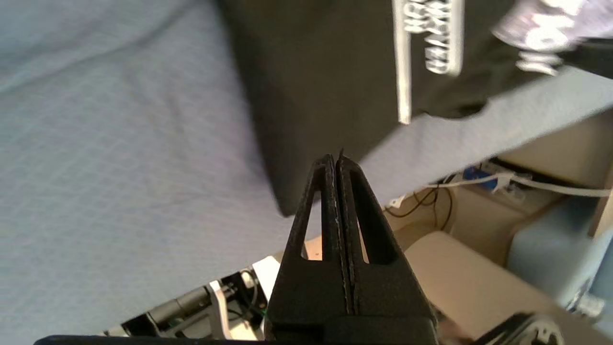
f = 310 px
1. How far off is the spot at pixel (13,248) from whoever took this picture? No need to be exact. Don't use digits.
sixteen centimetres
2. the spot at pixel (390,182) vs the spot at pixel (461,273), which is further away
the spot at pixel (461,273)
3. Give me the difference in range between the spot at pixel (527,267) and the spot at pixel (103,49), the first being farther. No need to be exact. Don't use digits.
eighty-eight centimetres
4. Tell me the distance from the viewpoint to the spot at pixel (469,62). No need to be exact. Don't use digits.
seventeen centimetres
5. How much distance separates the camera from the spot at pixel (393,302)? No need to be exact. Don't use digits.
seven centimetres
